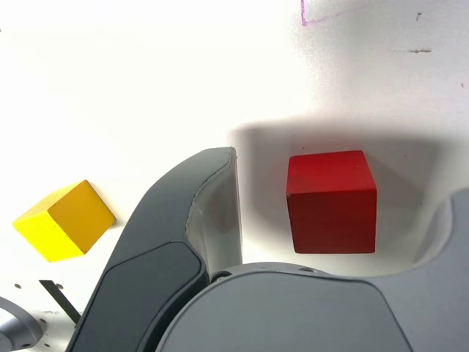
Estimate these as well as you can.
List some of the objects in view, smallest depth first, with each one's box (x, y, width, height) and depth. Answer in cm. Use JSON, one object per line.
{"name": "red cube", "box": [287, 151, 90, 103], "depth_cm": 13.2}
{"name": "yellow cube", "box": [13, 180, 103, 82], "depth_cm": 19.1}

